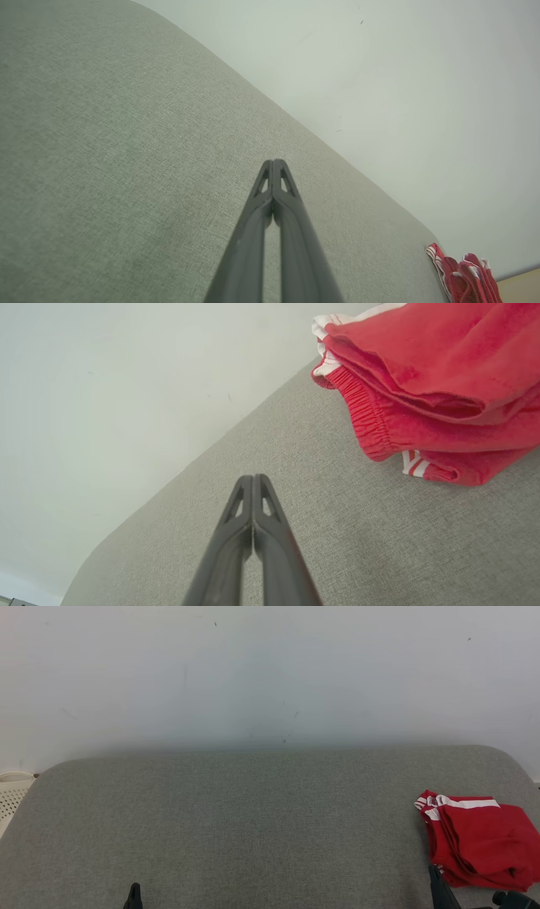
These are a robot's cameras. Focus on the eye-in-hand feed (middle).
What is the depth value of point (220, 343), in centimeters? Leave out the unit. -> 56.3
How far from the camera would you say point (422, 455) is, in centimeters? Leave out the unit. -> 17.9
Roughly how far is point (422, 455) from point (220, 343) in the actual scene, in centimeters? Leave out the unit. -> 49.3
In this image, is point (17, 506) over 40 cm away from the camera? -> Yep
